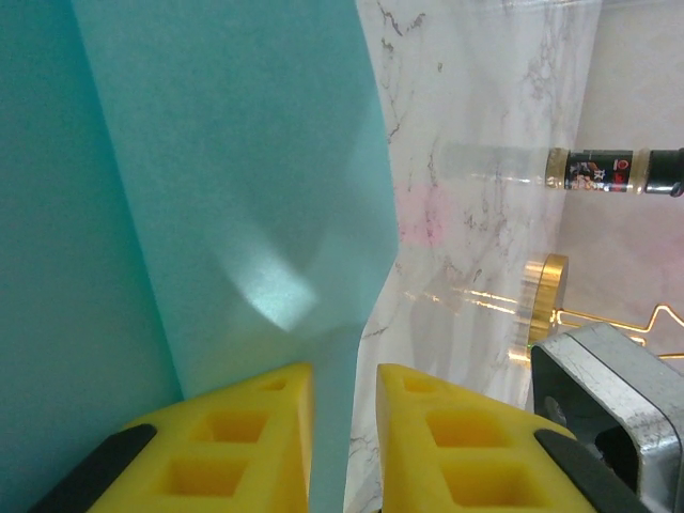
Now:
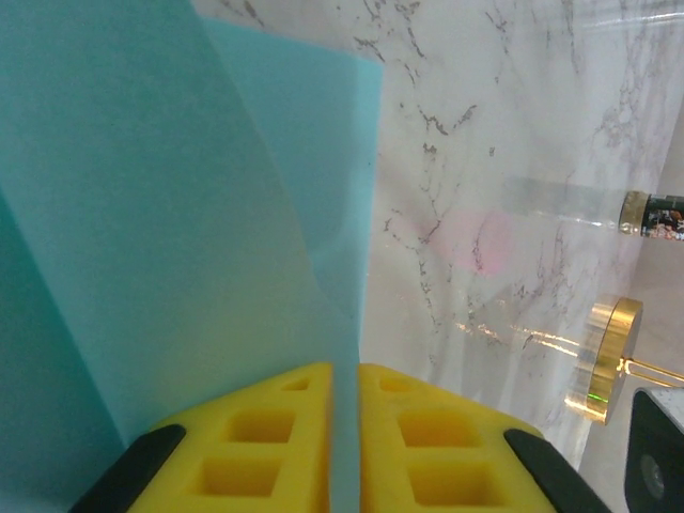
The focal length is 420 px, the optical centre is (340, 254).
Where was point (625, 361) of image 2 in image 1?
[557, 312]
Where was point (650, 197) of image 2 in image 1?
[570, 152]
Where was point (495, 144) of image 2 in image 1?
[442, 61]
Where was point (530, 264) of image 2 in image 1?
[476, 195]
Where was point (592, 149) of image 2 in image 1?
[521, 95]
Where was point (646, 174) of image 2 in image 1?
[564, 136]
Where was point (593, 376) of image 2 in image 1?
[531, 328]
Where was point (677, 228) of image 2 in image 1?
[594, 178]
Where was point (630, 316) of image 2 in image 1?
[558, 270]
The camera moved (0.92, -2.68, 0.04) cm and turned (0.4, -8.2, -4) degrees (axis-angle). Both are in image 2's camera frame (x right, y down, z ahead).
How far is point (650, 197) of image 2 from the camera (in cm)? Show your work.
In image 1: (570, 152)
Lens distortion: small
With the camera's turn undone = (570, 152) rotated by (-0.4, 8.2, 4) degrees = (662, 165)
Parallax in y = 165 - 197 = -32 px
Pixels from centre = 165 - 254 = -89 px
Depth = (focal length × move down - pixels from centre × move ahead) / parallax = (420 × (-2.68) - (-89) × 0.04) / (-32) = (-1125.6 - (-3.56)) / (-32) = -1122.04 / (-32) = 35.1 cm
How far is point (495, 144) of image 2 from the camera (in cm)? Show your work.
In image 1: (442, 61)
Lens distortion: small
With the camera's turn undone = (442, 61) rotated by (-0.4, 8.2, 4) degrees = (522, 65)
Parallax in y = 65 - 144 = -79 px
Pixels from centre = 65 - 254 = -189 px
Depth = (focal length × move down - pixels from centre × move ahead) / parallax = (420 × (-2.68) - (-189) × 0.04) / (-79) = (-1125.6 - (-7.56)) / (-79) = -1118.04 / (-79) = 14.2 cm
